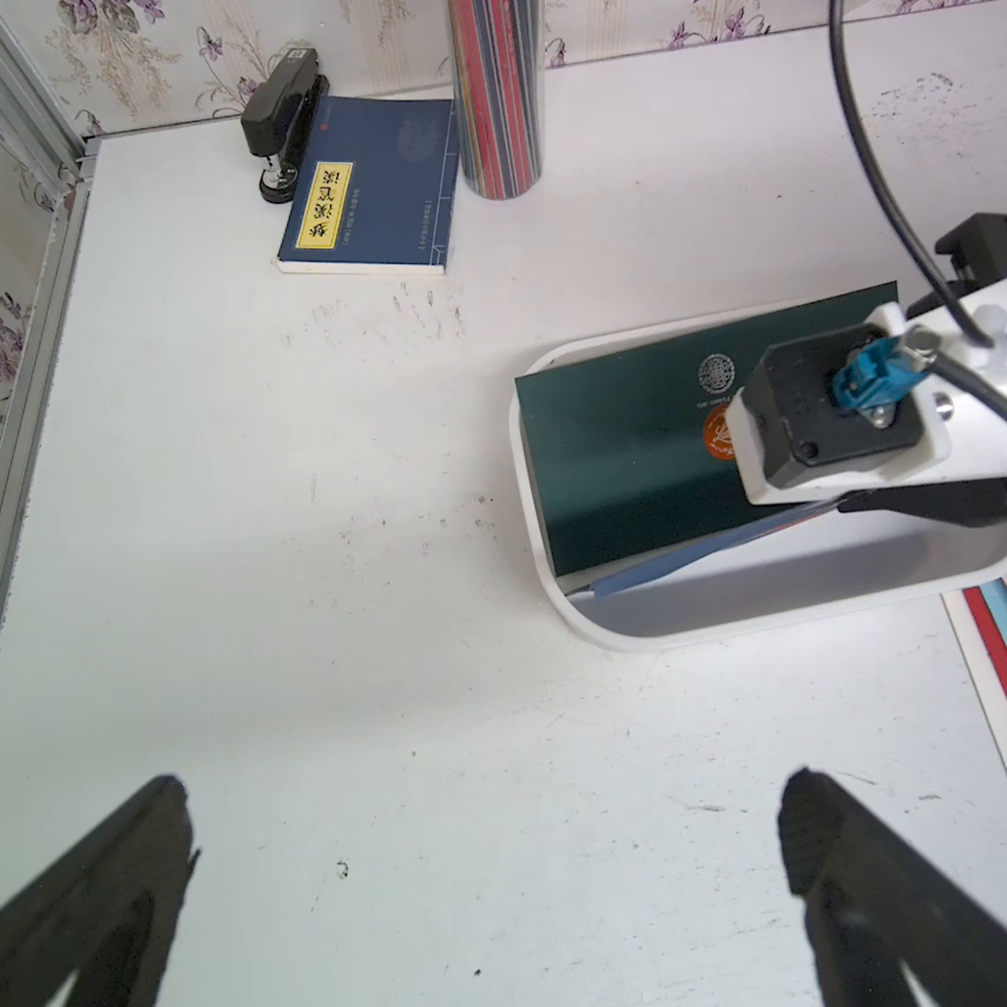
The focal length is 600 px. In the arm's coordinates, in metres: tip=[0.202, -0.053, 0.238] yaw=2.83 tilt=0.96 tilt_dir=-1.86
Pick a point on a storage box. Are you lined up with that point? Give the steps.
Storage box: pixel (765, 620)
Spot straight below the gripper: (518, 805)
Error right in the picture ~ 0.127 m
Error up in the picture ~ 0.076 m
Picture right, in the arm's axes = (cos(yaw), sin(yaw)) = (cos(2.83), sin(2.83)) = (-0.952, 0.307)
Picture up, in the arm's axes = (-sin(yaw), cos(yaw)) = (-0.307, -0.952)
Move = error right * picture right + error up * picture up = 0.127 * (-0.952, 0.307) + 0.076 * (-0.307, -0.952) = (-0.144, -0.033) m
Target = tip + move = (0.202, -0.053) + (-0.144, -0.033) = (0.058, -0.086) m
Length of the move = sqrt((-0.144)**2 + (-0.033)**2) = 0.148 m
Lined up (within 0.02 m)? 0.148 >= 0.02, so no
